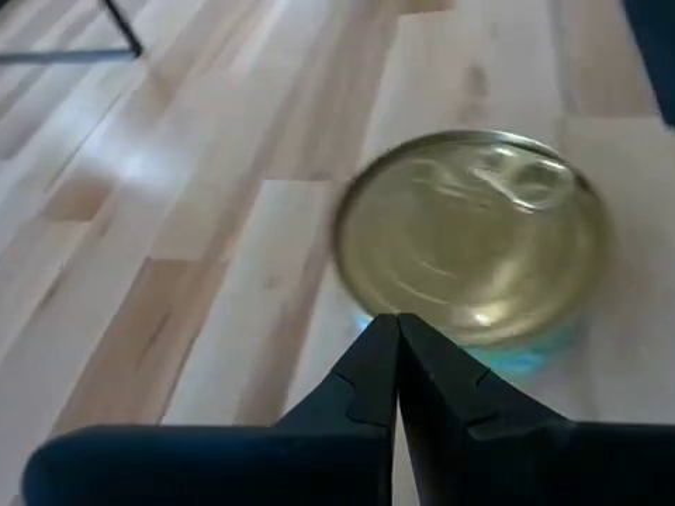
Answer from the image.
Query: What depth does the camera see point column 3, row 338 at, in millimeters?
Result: 203 mm
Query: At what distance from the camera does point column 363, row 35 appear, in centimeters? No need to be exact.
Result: 28 cm
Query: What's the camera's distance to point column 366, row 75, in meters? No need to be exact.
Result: 0.25 m
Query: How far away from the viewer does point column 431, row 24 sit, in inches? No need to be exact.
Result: 11 in
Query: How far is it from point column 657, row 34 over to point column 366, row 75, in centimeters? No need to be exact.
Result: 17 cm
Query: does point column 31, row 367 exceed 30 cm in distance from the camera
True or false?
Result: false
